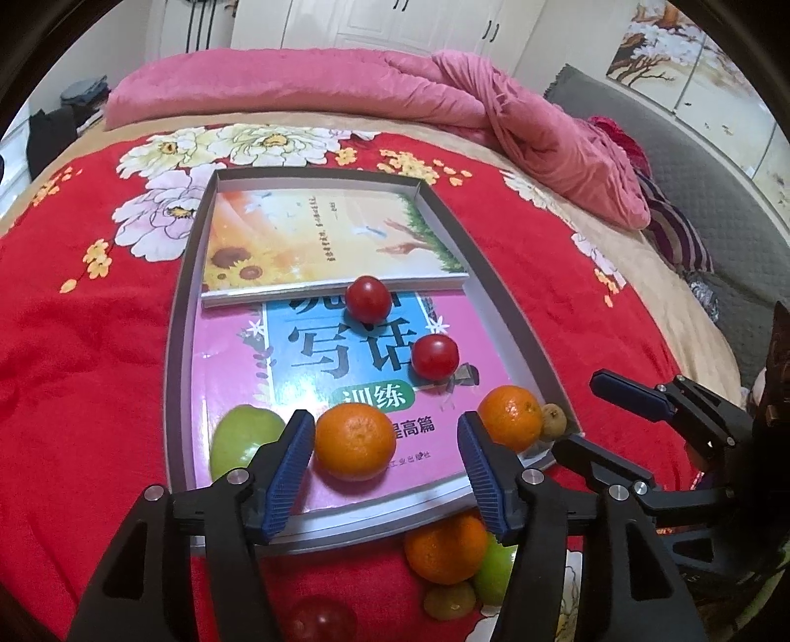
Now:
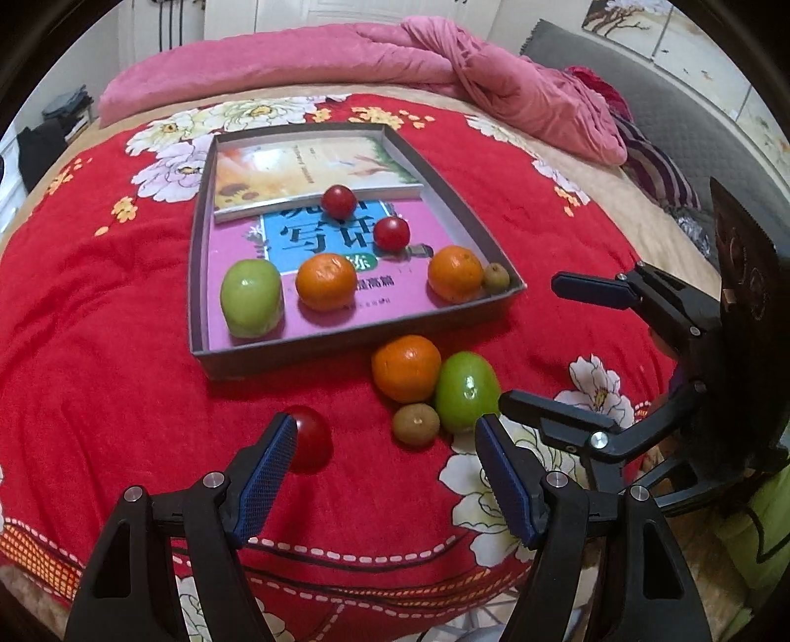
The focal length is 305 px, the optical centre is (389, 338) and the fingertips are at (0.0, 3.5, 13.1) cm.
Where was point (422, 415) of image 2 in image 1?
[461, 600]
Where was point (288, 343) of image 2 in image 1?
[303, 541]
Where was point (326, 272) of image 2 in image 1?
[355, 436]
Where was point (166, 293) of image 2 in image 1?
[136, 403]
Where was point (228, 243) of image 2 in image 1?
[219, 344]
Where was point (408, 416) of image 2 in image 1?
[445, 604]
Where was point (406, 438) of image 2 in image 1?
[439, 617]
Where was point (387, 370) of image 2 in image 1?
[428, 562]
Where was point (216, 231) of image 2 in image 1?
[204, 321]
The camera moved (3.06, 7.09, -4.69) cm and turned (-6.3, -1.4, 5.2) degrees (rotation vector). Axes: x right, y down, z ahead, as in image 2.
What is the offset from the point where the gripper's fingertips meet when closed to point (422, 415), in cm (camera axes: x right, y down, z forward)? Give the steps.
Match in image 1: (461, 600)
Lens distortion: too large to triangulate
Depth: about 16.6 cm
Right of the camera: about 1.9 cm
Down from the camera: about 4.3 cm
From the fingertips = (right, down, depth) - fingertips = (1.9, 4.3, 16.6) - (0.0, 3.5, 13.1) = (1.9, 0.8, 3.5) cm
Between the fingers? no
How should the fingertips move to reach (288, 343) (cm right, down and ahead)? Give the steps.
Match in image 1: (303, 541)
Lens distortion: too large to triangulate
Depth: about 14.9 cm
Right of the camera: about -5.1 cm
Down from the camera: about 0.3 cm
From the fingertips = (right, down, depth) - fingertips = (-5.1, 0.3, 14.9) - (0.0, 3.5, 13.1) = (-5.1, -3.2, 1.8) cm
Between the fingers? no
